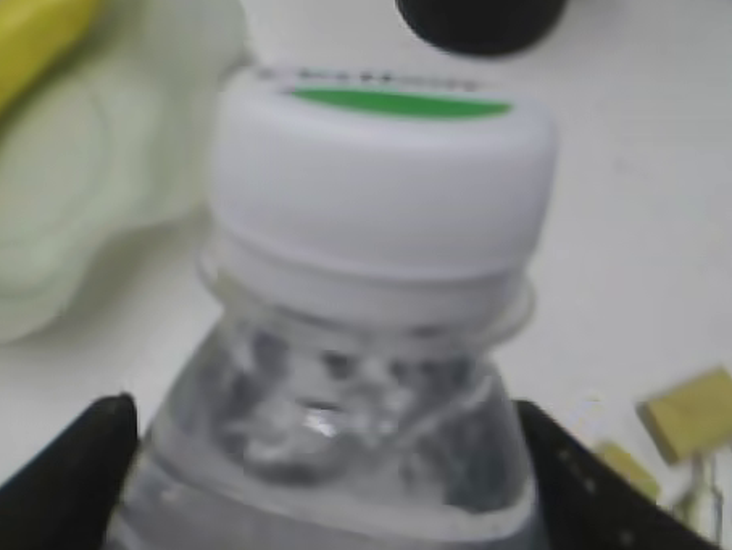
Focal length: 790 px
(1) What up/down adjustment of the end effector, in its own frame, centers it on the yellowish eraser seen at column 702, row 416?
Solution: 7.2 cm down
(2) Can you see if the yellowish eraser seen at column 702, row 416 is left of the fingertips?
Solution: no
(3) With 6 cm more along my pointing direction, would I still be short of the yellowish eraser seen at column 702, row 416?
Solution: yes
